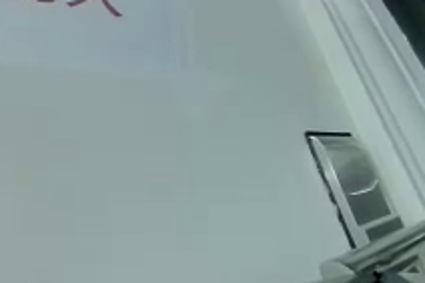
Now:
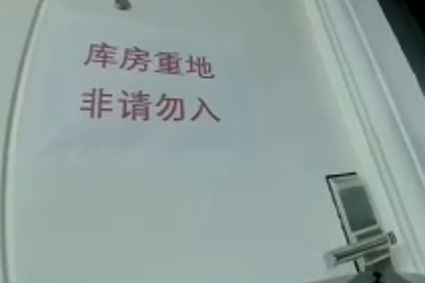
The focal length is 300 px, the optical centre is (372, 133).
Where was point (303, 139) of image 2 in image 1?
[267, 73]
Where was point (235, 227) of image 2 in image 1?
[115, 208]
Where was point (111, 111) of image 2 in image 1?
out of view
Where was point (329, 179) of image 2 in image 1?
[311, 137]
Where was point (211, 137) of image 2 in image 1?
[98, 35]
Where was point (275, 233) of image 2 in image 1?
[209, 226]
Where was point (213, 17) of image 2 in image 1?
out of view
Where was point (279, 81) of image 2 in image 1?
out of view
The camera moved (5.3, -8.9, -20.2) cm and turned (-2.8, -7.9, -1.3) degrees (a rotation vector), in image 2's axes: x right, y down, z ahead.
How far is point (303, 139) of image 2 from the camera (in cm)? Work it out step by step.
Match in image 1: (267, 73)
Lens distortion: too large to triangulate
Depth by eye ≈ 50.7 cm
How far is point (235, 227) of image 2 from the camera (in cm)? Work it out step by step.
Match in image 1: (115, 208)
Lens distortion: too large to triangulate
Depth by eye ≈ 35.3 cm
